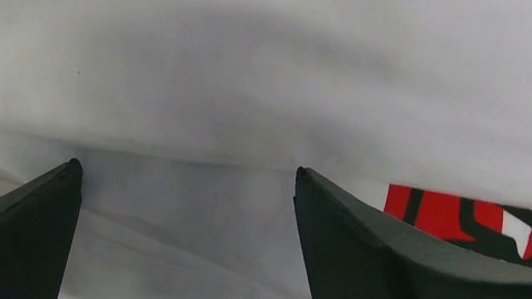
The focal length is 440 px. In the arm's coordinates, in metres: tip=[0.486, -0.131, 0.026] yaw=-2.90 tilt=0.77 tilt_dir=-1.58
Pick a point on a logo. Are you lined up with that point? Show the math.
Logo: pixel (473, 222)
Going straight down, the gripper lands at: (180, 167)
Offset right in the picture ~ 0.129 m
Offset up in the picture ~ -0.030 m
Picture right, in the arm's axes = (cos(yaw), sin(yaw)) = (cos(-2.90), sin(-2.90)) = (-0.971, -0.239)
Picture up, in the arm's axes = (-sin(yaw), cos(yaw)) = (0.239, -0.971)
Move = offset right * picture right + offset up * picture up = 0.129 * (-0.971, -0.239) + (-0.030) * (0.239, -0.971) = (-0.132, -0.002) m
New position = tip + move = (0.486, -0.131) + (-0.132, -0.002) = (0.354, -0.133) m
Distance to move = sqrt((-0.132)**2 + (-0.002)**2) = 0.132 m
Lined up (within 0.02 m)? 0.132 >= 0.02, so no
